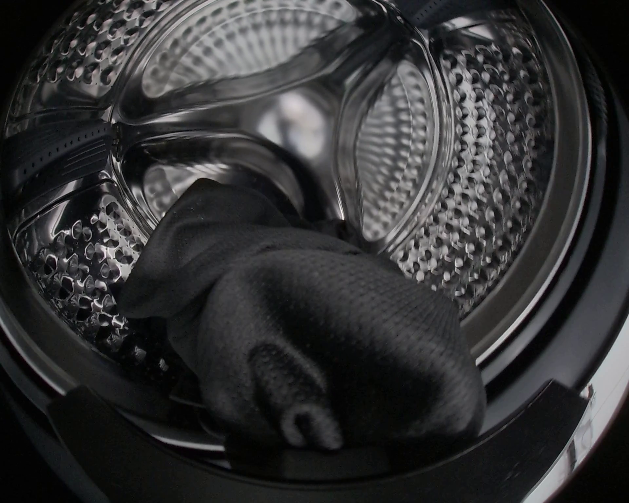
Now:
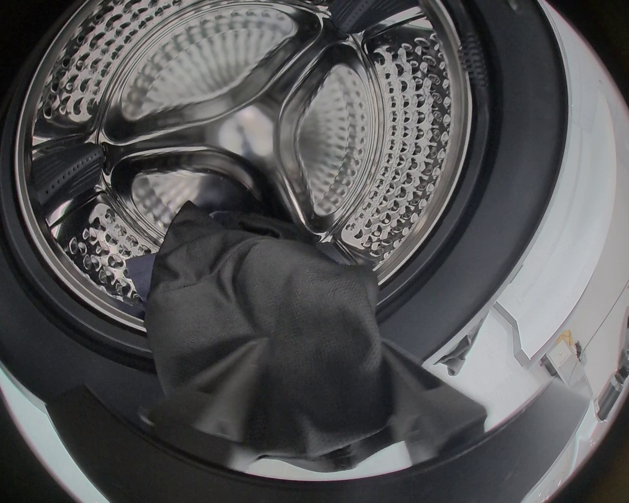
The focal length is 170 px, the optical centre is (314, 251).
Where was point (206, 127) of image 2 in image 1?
[242, 109]
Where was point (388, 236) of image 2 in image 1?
[452, 277]
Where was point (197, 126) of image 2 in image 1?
[232, 107]
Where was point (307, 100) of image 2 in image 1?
[371, 98]
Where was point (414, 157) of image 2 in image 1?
[487, 181]
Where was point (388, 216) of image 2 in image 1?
[453, 251]
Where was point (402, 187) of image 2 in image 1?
[470, 216]
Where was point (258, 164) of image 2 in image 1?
[306, 163]
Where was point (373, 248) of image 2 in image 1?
[434, 288]
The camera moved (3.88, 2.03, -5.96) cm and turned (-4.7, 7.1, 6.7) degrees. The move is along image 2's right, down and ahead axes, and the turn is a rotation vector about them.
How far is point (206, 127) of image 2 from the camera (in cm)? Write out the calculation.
In image 1: (242, 109)
Lens distortion: too large to triangulate
Depth by eye ≈ 17.2 cm
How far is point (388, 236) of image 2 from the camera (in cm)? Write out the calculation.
In image 1: (452, 277)
Lens distortion: too large to triangulate
Depth by eye ≈ 28.7 cm
